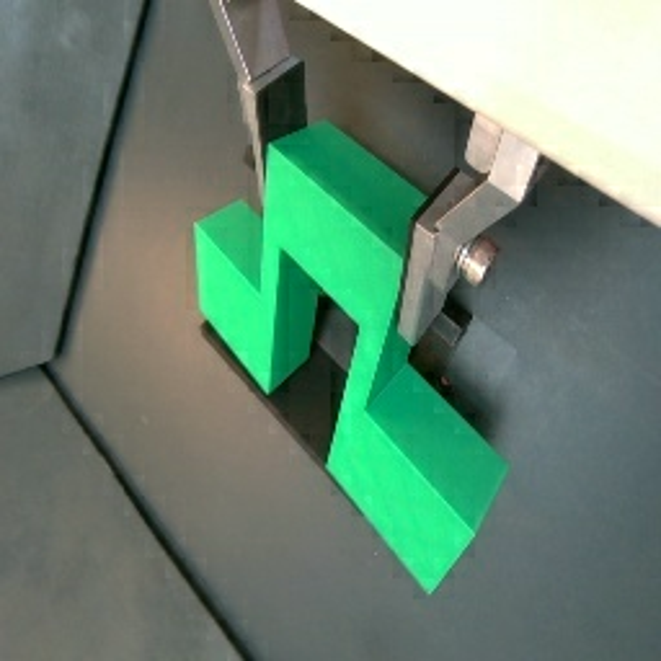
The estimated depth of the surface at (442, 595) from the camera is 223 millimeters.
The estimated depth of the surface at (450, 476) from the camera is 152 millimeters.
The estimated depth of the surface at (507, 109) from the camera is 67 millimeters.
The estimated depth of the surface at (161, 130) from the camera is 282 millimeters.
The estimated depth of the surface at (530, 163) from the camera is 85 millimeters.
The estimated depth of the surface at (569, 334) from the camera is 187 millimeters.
